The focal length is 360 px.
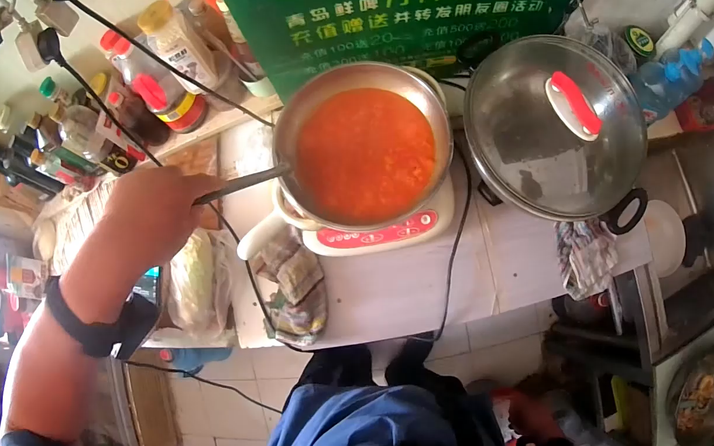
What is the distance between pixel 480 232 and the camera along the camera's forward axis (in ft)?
2.150

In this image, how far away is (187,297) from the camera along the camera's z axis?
23.78 inches

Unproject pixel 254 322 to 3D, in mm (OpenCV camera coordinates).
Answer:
(-203, 199, 677)

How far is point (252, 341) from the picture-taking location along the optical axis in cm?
66.8

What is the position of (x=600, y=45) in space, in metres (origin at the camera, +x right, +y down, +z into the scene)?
(0.467, -0.329, 0.511)

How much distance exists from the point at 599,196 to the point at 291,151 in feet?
1.819

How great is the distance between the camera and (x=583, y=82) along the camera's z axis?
0.545m

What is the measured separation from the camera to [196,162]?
28.93 inches

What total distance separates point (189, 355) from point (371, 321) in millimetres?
853

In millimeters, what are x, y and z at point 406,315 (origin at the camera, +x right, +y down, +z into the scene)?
(88, 168, 634)

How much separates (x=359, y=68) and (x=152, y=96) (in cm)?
40.3

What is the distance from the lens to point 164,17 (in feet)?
1.473

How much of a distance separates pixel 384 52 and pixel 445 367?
3.869 feet

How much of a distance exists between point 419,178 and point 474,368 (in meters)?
1.075

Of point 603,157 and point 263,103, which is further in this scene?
point 263,103

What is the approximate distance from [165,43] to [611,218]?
0.795 meters

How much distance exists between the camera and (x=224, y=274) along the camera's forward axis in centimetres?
65.3

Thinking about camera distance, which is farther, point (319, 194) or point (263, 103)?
point (263, 103)

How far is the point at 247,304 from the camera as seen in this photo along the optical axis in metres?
0.685

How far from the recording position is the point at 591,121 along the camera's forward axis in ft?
1.362
